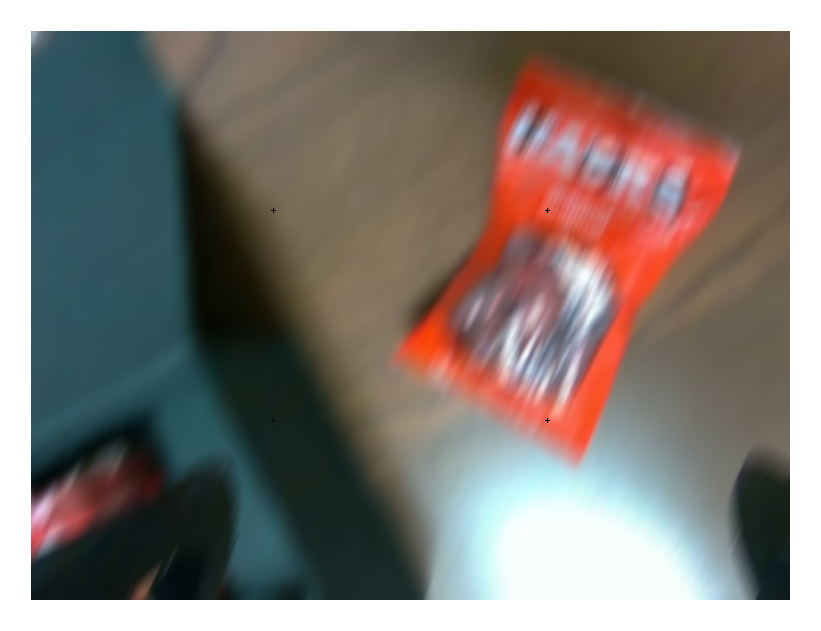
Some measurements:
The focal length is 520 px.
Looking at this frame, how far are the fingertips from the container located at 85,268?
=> 28.9 centimeters
